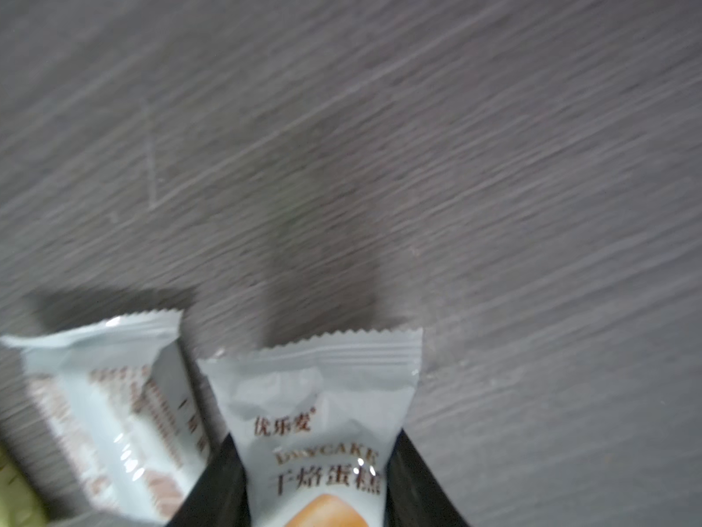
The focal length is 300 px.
> If I'm looking through this camera, how far away is the spot at (45, 206)? No need to be exact.
8 cm.
> Any idea how far the spot at (123, 254) is from the spot at (392, 150)? No need to be exact.
9 cm.
> Need depth of the spot at (574, 415) from the camera. No need to be exact.
11 cm.
> Let me check the distance from the spot at (590, 401) to the spot at (45, 206). No need to be exact.
19 cm.
> I'd like the distance from the camera to the spot at (252, 258). No need to be exact.
9 cm.
> I'd like the distance from the camera to the spot at (376, 150). No need to be exact.
9 cm.
> What is the direct line distance between the spot at (252, 258) and the spot at (574, 415)? No need to be exact.
12 cm.
